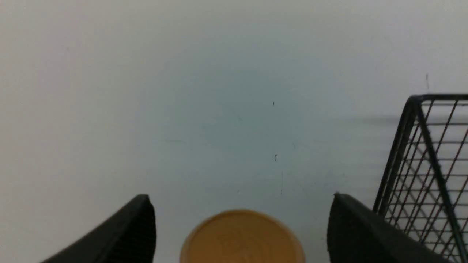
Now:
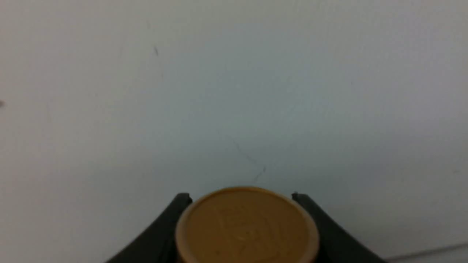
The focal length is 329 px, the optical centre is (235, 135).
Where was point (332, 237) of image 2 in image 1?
on the gripper
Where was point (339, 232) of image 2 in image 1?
on the gripper
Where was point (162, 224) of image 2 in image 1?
on the gripper
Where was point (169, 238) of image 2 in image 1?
on the gripper
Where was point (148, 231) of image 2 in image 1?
on the gripper
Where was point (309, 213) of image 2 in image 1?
on the gripper
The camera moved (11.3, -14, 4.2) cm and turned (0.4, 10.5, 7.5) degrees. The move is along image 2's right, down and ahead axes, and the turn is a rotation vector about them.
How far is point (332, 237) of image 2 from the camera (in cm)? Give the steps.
In image 1: it moves with the camera, so can't triangulate
Depth ≈ 8.5 cm
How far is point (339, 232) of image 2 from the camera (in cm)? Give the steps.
In image 1: it moves with the camera, so can't triangulate
Depth ≈ 8.7 cm
